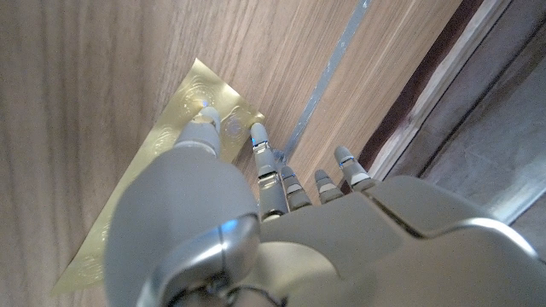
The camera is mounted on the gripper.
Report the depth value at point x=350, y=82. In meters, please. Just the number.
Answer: 0.249
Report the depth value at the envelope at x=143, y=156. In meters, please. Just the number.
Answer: 0.132
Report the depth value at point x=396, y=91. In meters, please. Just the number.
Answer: 0.368
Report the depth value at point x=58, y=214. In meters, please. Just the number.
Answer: 0.118
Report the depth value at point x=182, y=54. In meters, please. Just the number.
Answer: 0.115
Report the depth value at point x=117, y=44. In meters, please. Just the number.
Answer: 0.095
